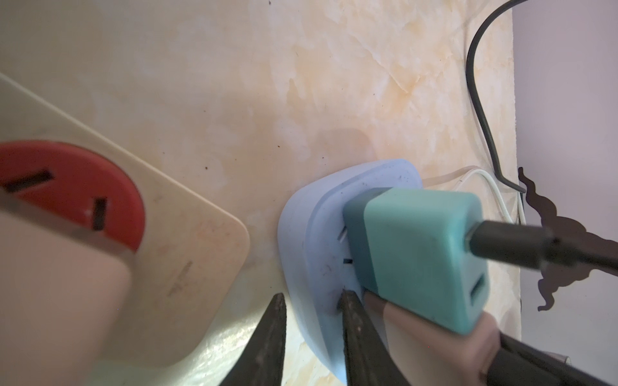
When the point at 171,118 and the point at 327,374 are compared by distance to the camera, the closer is the point at 171,118.
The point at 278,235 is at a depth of one hundred eleven millimetres.
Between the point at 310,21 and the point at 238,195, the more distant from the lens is the point at 310,21.
